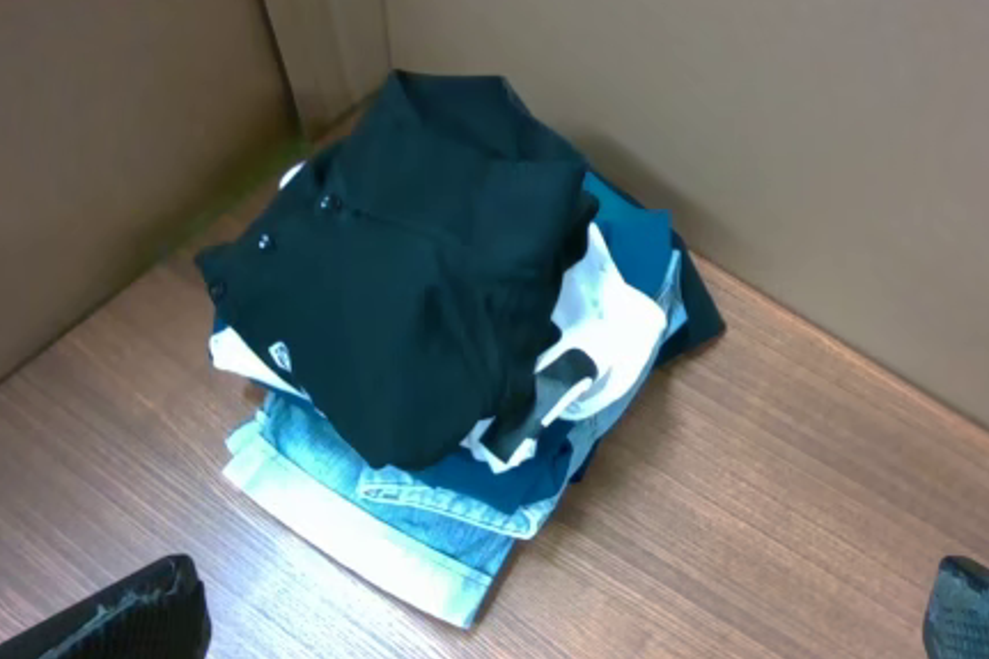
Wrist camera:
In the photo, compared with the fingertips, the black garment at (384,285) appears higher.
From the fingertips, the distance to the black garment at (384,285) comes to 31.2 centimeters.
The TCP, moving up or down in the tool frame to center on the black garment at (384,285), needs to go 7.7 centimeters down.
